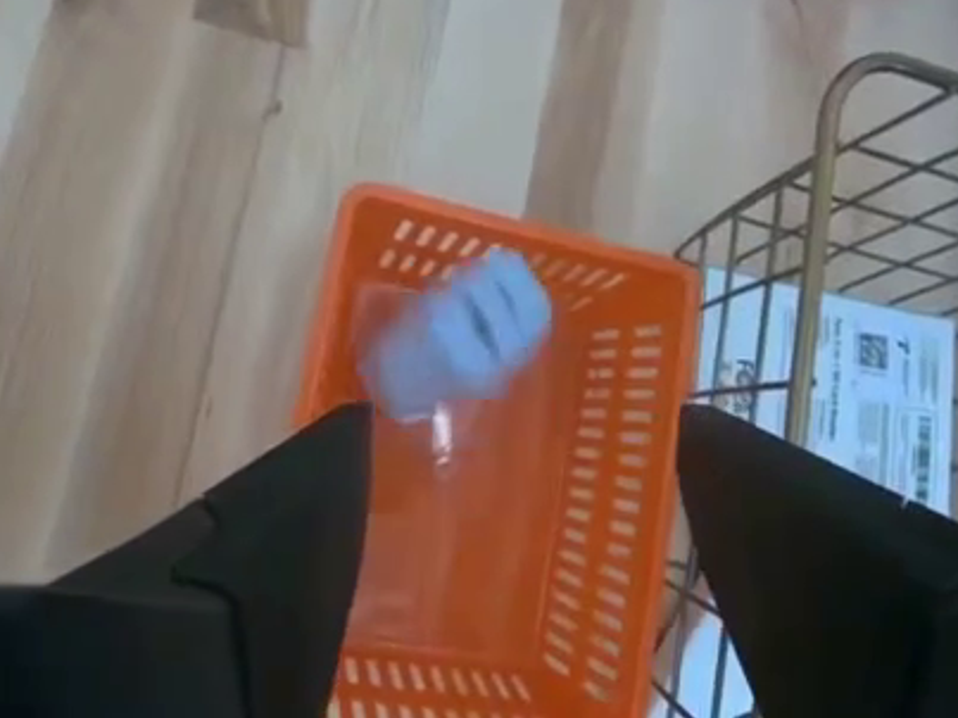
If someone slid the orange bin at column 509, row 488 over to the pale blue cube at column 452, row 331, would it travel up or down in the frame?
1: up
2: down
1
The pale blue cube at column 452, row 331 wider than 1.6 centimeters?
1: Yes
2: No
1
